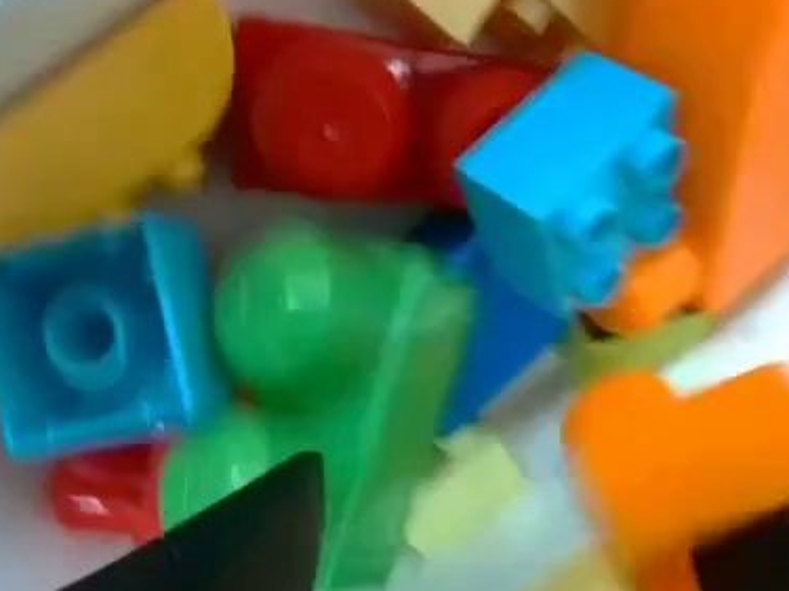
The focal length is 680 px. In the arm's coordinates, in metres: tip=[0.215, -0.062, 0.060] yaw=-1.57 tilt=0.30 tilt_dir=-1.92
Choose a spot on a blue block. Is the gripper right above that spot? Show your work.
Blue block: at (83, 352)
Where the gripper would land: (459, 408)
Offset right in the image ≈ -0.062 m
Offset up in the image ≈ 0.020 m
Image right, in the arm's axes = (cos(yaw), sin(yaw)) = (cos(-1.57), sin(-1.57)) = (0.001, -1.000)
Image up, in the arm's axes = (-sin(yaw), cos(yaw)) = (1.000, 0.001)
Move = offset right × image right + offset up × image up = -0.062 × (0.001, -1.000) + 0.020 × (1.000, 0.001) = (0.020, 0.062) m
Goal = tip + move = (0.215, -0.062) + (0.020, 0.062) = (0.235, 0.000) m
Distance to move = √(0.020² + 0.062²) = 0.065 m
Lined up (within 0.02 m)? 0.065 ≥ 0.02, so no
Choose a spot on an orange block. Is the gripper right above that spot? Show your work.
Orange block: at (701, 474)
Where the gripper would land: (459, 408)
Offset right in the image ≈ 0.016 m
Offset up in the image ≈ 0.015 m, after correcting for the viewing angle (in raw pixels, the point is below the landing spot)
Image right, in the arm's axes = (cos(yaw), sin(yaw)) = (cos(-1.57), sin(-1.57)) = (0.001, -1.000)
Image up, in the arm's axes = (-sin(yaw), cos(yaw)) = (1.000, 0.001)
Move = offset right × image right + offset up × image up = 0.016 × (0.001, -1.000) + 0.015 × (1.000, 0.001) = (0.015, -0.016) m
Goal = tip + move = (0.215, -0.062) + (0.015, -0.016) = (0.230, -0.078) m
Distance to move = √(0.015² + (-0.016)²) = 0.022 m
Lined up (within 0.02 m)? 0.022 ≥ 0.02, so no
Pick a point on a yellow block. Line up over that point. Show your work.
Yellow block: at (76, 129)
Where the gripper would land: (459, 408)
Offset right in the image ≈ -0.059 m
Offset up in the image ≈ 0.051 m
Image right, in the arm's axes = (cos(yaw), sin(yaw)) = (cos(-1.57), sin(-1.57)) = (0.001, -1.000)
Image up, in the arm's axes = (-sin(yaw), cos(yaw)) = (1.000, 0.001)
Move = offset right × image right + offset up × image up = -0.059 × (0.001, -1.000) + 0.051 × (1.000, 0.001) = (0.051, 0.059) m
Goal = tip + move = (0.215, -0.062) + (0.051, 0.059) = (0.266, -0.003) m
Distance to move = √(0.051² + 0.059²) = 0.078 m
Lined up already (within 0.02 m)? 0.078 ≥ 0.02, so no
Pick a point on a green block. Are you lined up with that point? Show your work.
Green block: at (327, 373)
Where the gripper would land: (459, 408)
Offset right in the image ≈ -0.025 m
Offset up in the image ≈ 0.014 m
Image right, in the arm's axes = (cos(yaw), sin(yaw)) = (cos(-1.57), sin(-1.57)) = (0.001, -1.000)
Image up, in the arm's axes = (-sin(yaw), cos(yaw)) = (1.000, 0.001)
Move = offset right × image right + offset up × image up = -0.025 × (0.001, -1.000) + 0.014 × (1.000, 0.001) = (0.014, 0.025) m
Goal = tip + move = (0.215, -0.062) + (0.014, 0.025) = (0.229, -0.037) m
Distance to move = √(0.014² + 0.025²) = 0.029 m
Lined up (within 0.02 m)? 0.029 ≥ 0.02, so no
